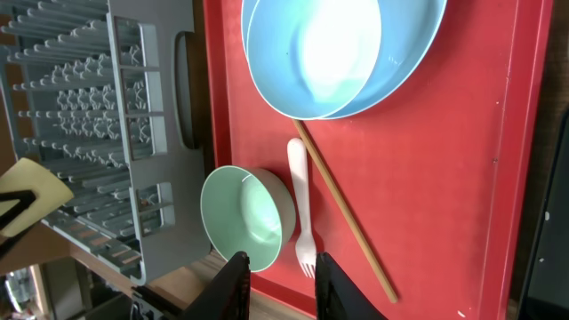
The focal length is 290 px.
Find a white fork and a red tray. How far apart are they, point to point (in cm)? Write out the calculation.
White fork: pixel (295, 148), depth ≈ 29.7 cm
Red tray: pixel (425, 156), depth ≈ 23.5 cm
Offset in the image plane ≈ 10.4 cm
Depth offset = 29.7 − 23.5 = 6.2 cm
Distance = √(offset in the image plane² + depth offset²) = √(10.4² + 6.2²) = 12.1 cm
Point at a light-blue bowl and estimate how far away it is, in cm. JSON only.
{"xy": [315, 36], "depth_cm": 26.8}
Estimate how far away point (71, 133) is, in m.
0.59
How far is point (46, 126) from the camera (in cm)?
60.9
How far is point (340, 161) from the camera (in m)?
0.28
